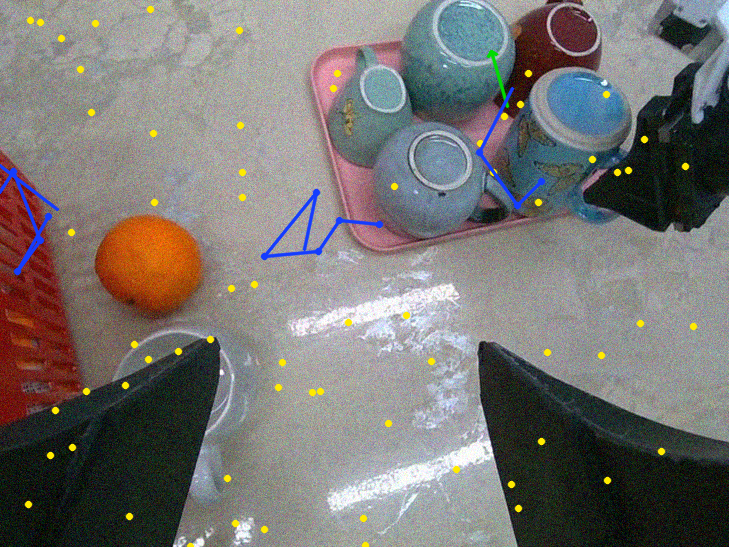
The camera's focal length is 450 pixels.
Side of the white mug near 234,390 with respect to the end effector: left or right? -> left
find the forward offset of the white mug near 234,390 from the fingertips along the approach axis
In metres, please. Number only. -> 0.063
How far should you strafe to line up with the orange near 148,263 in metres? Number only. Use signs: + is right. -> -0.153
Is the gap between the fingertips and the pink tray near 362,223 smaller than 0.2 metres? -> no
